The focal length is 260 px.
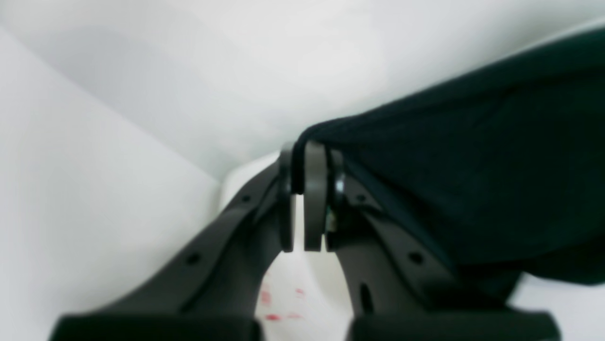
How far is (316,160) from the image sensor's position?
0.098m

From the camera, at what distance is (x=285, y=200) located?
0.090 meters

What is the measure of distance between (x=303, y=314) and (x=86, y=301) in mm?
408

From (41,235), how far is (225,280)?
614mm

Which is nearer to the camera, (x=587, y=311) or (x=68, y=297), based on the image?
(x=587, y=311)

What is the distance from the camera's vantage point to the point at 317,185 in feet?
0.302

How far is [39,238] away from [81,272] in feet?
0.304

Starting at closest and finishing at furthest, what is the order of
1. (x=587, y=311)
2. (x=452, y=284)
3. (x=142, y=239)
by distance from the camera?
(x=452, y=284), (x=587, y=311), (x=142, y=239)

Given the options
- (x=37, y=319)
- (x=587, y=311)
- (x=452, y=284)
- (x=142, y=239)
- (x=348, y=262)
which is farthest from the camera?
(x=142, y=239)

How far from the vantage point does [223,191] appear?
0.764 m

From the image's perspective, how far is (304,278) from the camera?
45.2 cm

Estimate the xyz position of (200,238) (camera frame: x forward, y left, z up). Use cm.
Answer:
(6.8, 2.8, -1.7)

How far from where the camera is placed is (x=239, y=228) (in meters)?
0.072

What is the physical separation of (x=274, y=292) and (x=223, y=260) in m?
0.454

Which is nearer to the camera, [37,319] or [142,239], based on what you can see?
[37,319]

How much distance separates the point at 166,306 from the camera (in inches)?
1.97

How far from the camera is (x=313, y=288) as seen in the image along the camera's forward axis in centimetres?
43.4

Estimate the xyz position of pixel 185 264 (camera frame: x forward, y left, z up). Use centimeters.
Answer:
(6.0, 2.9, -2.2)

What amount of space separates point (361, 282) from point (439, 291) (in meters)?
0.031

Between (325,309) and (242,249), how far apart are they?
388 mm

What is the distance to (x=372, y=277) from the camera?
0.072 meters

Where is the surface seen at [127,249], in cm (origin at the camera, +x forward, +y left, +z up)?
(55.4, 39.1, -16.6)

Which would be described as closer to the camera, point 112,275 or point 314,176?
point 314,176
